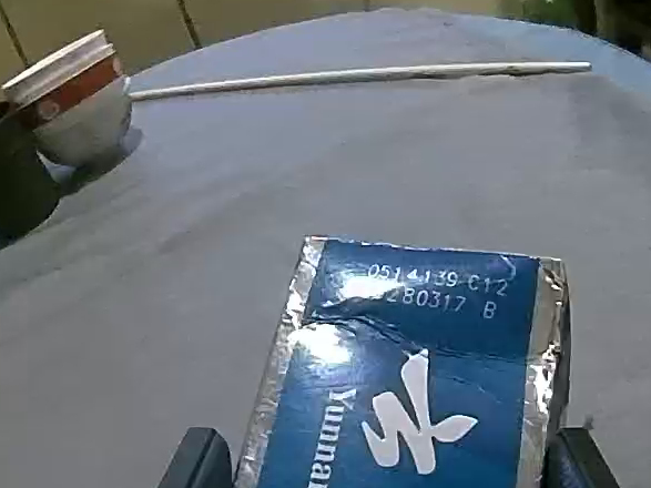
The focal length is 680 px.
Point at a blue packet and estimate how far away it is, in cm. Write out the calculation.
Location: (410, 405)
Edges: (256, 403), (554, 431)
Size in the image = sqrt((554 - 256)^2 + (431 - 403)^2) = 299 px
True size: about 5.5 cm
Depth = focal length * true size / size in the image = 680 * 5.5 / 299 = 12.5 cm
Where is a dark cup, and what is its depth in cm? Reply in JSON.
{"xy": [3, 170], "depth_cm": 52.7}
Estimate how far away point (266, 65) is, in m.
0.687
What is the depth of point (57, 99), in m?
0.539
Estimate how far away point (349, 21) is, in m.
0.727
